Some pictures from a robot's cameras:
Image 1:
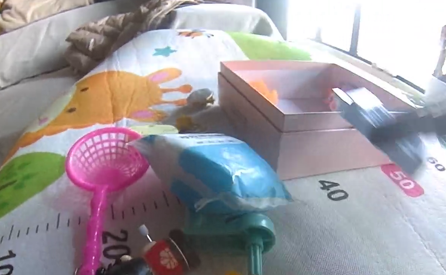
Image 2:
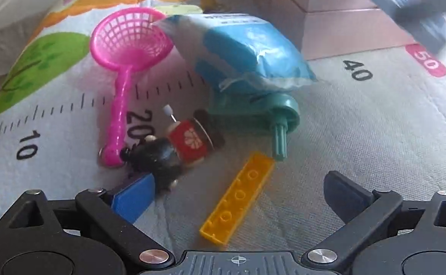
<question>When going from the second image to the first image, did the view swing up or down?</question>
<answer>Up.</answer>
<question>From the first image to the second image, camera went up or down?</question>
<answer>Down.</answer>
